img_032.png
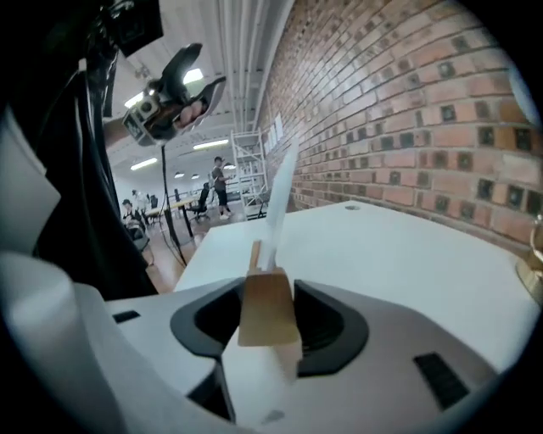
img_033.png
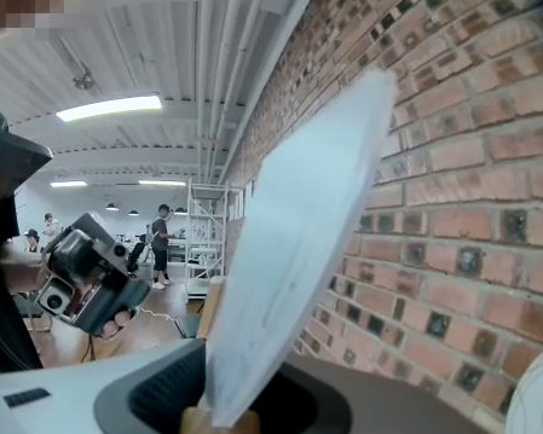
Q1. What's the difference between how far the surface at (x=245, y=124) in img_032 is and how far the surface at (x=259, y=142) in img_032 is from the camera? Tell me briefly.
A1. by 80 centimeters

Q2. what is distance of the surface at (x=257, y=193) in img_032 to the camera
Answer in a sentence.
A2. That's 292 centimeters.

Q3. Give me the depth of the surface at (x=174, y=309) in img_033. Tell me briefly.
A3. 211 centimeters.

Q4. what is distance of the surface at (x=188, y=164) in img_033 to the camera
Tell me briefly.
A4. Approximately 372 centimeters.

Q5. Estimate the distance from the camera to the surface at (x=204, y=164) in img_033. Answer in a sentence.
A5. It's 365 centimeters away.

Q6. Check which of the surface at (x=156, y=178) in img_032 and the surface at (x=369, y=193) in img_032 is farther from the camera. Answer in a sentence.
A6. It would be the surface at (x=156, y=178) in img_032.

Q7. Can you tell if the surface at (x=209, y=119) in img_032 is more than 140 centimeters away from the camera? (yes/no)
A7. yes

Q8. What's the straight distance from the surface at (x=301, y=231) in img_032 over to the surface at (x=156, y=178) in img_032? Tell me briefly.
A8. Looks like 590 centimeters.

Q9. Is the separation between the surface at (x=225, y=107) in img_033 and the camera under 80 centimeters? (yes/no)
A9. no

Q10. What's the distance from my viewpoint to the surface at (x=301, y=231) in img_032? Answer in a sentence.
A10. The surface at (x=301, y=231) in img_032 sits about 31 centimeters away.

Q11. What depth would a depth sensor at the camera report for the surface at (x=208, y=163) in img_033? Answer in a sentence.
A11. I'd say 357 centimeters.

